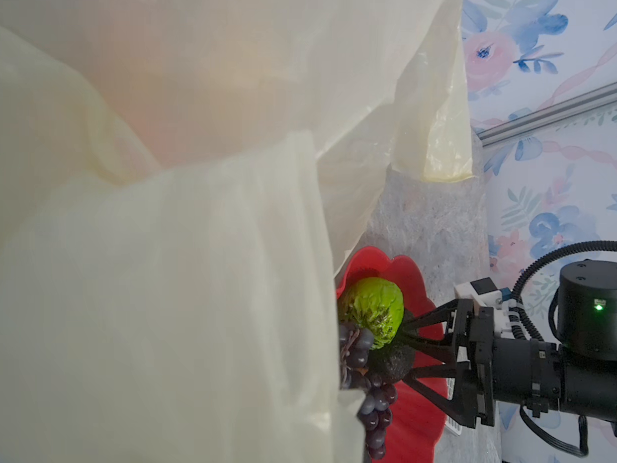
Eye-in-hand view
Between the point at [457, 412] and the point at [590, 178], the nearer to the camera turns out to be the point at [457, 412].
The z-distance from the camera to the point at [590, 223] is 0.65m.
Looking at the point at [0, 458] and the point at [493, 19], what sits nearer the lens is the point at [0, 458].
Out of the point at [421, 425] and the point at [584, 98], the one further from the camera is the point at [584, 98].
